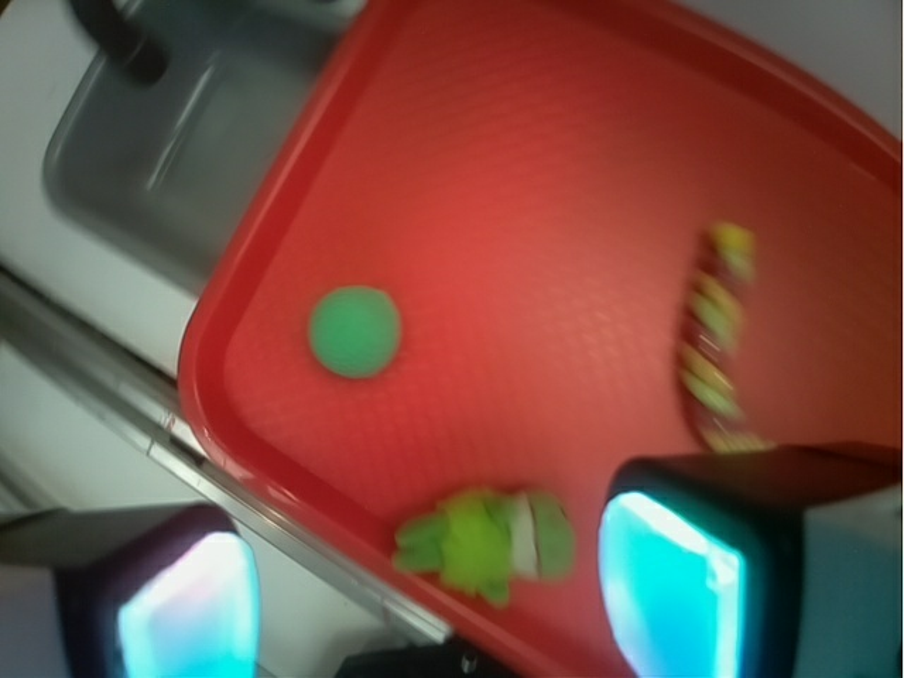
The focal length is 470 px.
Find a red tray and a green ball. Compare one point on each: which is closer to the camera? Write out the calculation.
Red tray: pixel (516, 165), depth ~ 22.1 cm
Green ball: pixel (356, 325), depth ~ 19.7 cm
Compare the depths: 19.7 < 22.1
Closer to the camera: green ball
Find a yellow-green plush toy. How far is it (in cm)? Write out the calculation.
Location: (488, 537)
Edges: (399, 546), (574, 550)
Size in the image = sqrt((574 - 399)**2 + (550 - 546)**2) = 175 px
True size ~ 7.2 cm
Distance from the camera = focal length * true size / size in the image = 470 * 7.2 / 175 = 19.3 cm
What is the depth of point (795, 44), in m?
0.204
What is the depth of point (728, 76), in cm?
20.2
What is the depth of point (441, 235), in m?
0.225
